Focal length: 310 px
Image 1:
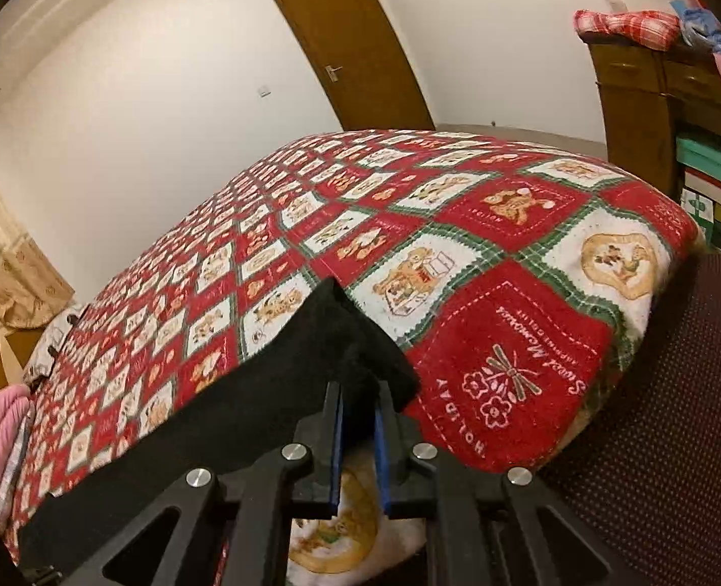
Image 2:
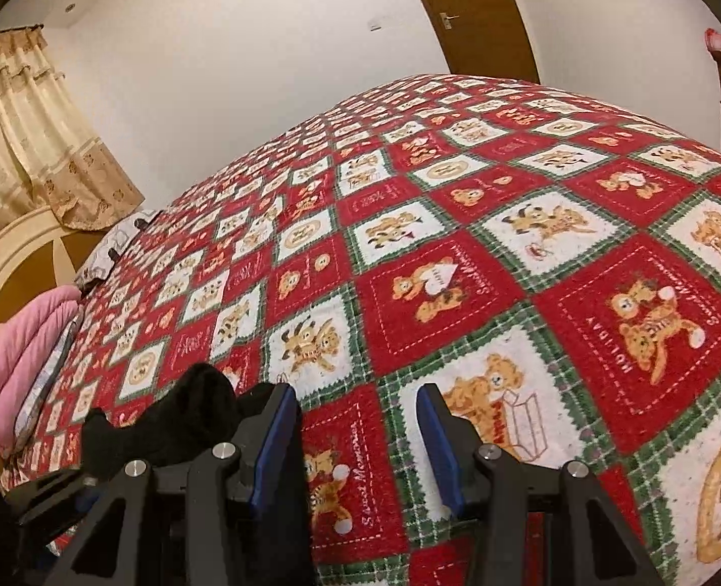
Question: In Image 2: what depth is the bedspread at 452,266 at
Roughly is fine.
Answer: The z-distance from the camera to the bedspread at 452,266 is 20cm.

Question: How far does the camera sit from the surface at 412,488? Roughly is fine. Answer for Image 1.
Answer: The scene depth at the surface at 412,488 is 6cm.

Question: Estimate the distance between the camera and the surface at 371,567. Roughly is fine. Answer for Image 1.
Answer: The photo places the surface at 371,567 at a depth of 9cm.

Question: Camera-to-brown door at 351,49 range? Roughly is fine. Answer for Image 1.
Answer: From where the picture was taken, the brown door at 351,49 is about 205cm away.

